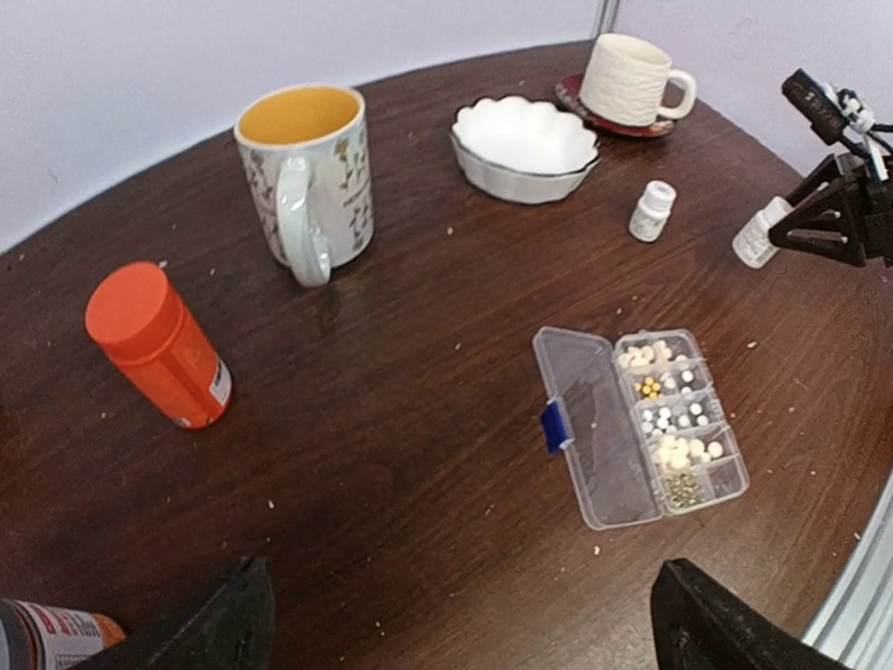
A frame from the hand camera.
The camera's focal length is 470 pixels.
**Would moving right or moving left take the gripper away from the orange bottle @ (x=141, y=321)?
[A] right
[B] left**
[A] right

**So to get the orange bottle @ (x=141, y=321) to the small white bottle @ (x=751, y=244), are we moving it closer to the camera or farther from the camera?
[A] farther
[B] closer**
[A] farther

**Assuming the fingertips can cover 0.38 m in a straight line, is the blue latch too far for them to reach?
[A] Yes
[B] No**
[B] No

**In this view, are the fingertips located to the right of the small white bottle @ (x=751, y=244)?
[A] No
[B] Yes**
[A] No

